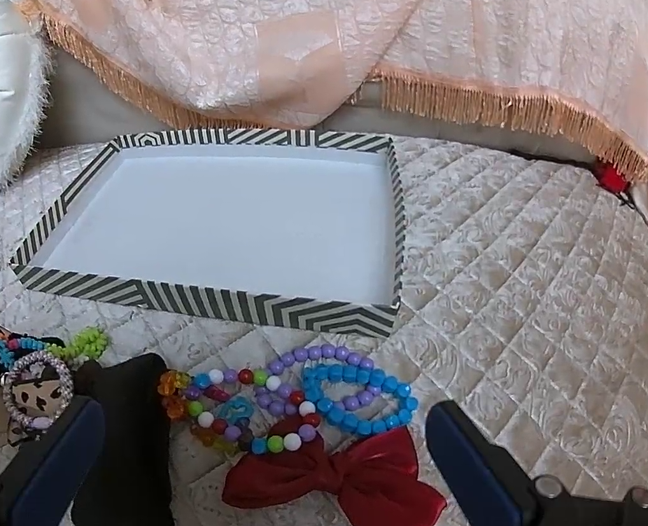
depth at point [382, 510] (centimeters): 15.2
point [538, 438] camera distance (centimeters): 20.8
point-to-point distance point [515, 303]–point [459, 141] (centimeters): 26.9
